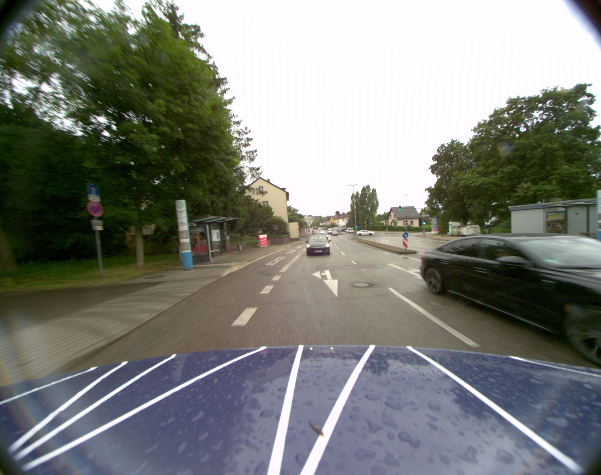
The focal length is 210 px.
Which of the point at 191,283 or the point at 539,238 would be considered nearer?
the point at 191,283

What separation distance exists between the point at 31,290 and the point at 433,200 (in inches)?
1908

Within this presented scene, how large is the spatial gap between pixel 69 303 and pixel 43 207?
9818 mm

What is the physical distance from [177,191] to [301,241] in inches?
1157

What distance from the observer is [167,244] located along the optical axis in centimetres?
1737

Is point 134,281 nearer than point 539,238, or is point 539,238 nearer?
point 134,281

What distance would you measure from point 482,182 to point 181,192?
109ft

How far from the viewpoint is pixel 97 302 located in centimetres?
600

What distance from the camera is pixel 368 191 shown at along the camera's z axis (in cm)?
7962

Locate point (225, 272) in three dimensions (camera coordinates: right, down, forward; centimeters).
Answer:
(-357, 151, 983)

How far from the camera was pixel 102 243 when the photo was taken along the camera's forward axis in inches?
624

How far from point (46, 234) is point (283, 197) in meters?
30.3

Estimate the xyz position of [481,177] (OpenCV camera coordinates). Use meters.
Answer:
(27.37, -9.55, 32.13)

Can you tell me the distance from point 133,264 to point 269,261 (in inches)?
326

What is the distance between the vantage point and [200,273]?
991 cm

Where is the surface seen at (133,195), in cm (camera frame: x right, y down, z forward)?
(-748, -198, 937)

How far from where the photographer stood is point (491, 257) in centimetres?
503

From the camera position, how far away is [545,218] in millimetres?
17368

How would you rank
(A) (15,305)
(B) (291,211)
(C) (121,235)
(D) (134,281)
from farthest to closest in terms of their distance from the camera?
1. (B) (291,211)
2. (C) (121,235)
3. (D) (134,281)
4. (A) (15,305)

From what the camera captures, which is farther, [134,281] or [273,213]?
[273,213]

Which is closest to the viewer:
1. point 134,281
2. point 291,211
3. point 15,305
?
point 15,305

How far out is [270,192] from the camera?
128ft

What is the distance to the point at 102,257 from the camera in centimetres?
1557
